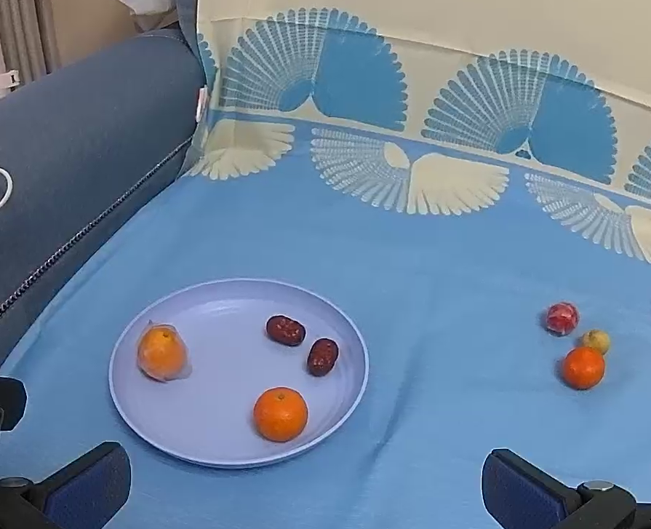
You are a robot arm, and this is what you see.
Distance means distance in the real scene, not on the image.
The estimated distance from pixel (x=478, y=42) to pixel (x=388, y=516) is 61.0 cm.
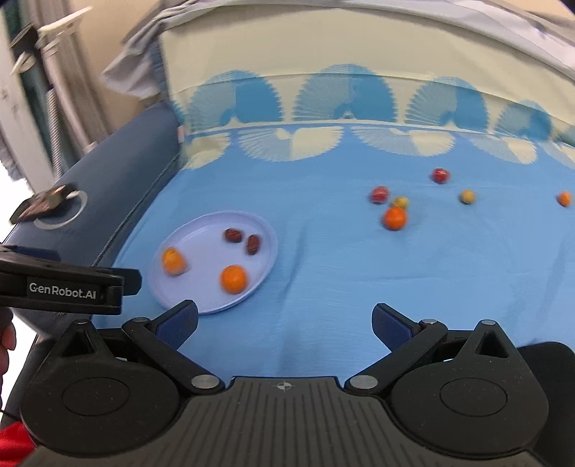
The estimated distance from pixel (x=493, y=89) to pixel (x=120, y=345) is 91.7 cm.
